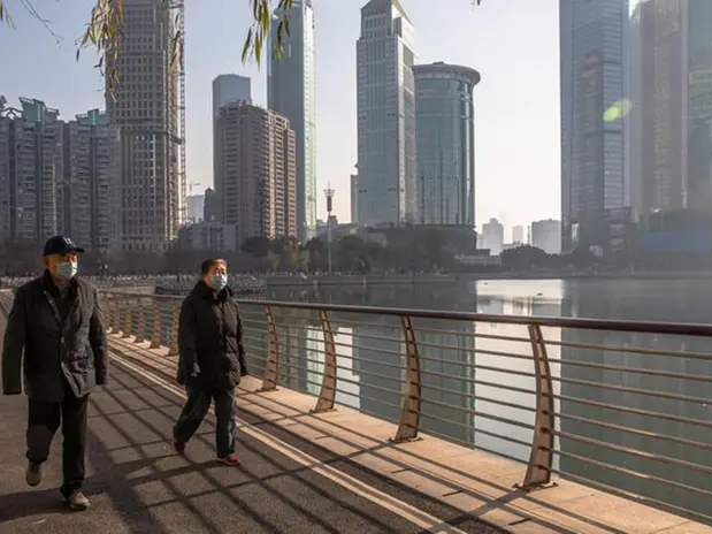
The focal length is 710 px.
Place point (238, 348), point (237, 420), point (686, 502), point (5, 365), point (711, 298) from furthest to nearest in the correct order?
1. point (711, 298)
2. point (686, 502)
3. point (237, 420)
4. point (238, 348)
5. point (5, 365)

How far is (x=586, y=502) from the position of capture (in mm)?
4836

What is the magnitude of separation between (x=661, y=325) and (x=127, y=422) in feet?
18.7

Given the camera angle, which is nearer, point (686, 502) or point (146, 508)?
point (146, 508)

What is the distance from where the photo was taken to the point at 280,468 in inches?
227

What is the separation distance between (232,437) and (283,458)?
50 centimetres

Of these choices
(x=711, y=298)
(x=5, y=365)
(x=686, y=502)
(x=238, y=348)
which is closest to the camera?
(x=5, y=365)

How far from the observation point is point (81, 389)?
4.65 m

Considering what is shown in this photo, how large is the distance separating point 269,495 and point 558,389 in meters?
23.1

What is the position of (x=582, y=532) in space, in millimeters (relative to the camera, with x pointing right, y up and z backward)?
(1348, -1581, -4272)

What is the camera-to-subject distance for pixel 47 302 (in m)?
4.59

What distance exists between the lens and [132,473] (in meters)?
5.60

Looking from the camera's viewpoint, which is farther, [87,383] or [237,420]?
[237,420]

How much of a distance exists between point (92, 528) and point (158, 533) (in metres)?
0.43

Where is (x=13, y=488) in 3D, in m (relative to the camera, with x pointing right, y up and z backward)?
(-2.55, -1.65, -5.16)

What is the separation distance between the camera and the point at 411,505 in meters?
4.82

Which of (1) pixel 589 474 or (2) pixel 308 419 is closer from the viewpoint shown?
(2) pixel 308 419

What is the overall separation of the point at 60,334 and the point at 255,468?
6.68ft

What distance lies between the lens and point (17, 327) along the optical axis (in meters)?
4.53

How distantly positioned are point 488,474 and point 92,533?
2.96m

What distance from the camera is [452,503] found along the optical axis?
15.9 ft

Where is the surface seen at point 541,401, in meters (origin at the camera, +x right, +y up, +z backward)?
(1.35, -0.98, -5.24)

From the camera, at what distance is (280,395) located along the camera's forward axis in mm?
9591
